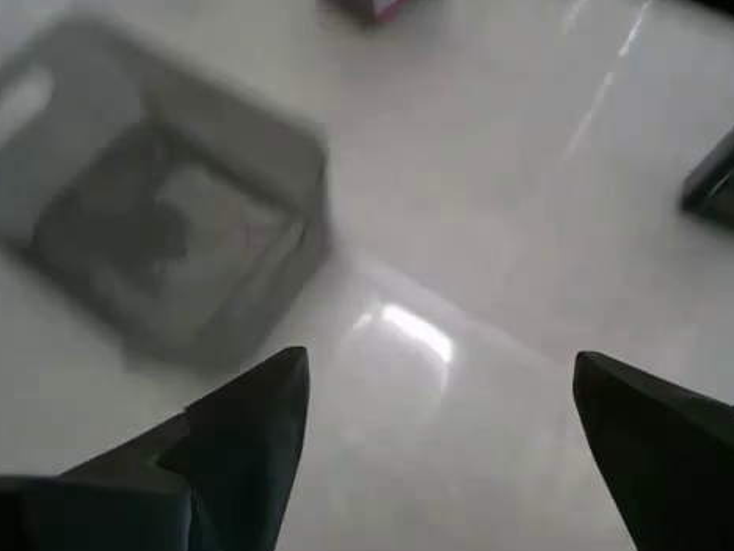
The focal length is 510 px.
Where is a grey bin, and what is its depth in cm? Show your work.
Position in the image: (127, 175)
Endpoints: (60, 286), (199, 79)
Size in pixels = sqrt((199 - 60)^2 + (286 - 79)^2) = 249 px
Physical size: about 15.9 cm
Depth = focal length * physical size / size in pixels = 510 * 15.9 / 249 = 32.6 cm
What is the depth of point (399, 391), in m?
0.290
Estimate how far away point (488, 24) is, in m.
0.395
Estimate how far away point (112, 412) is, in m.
0.292
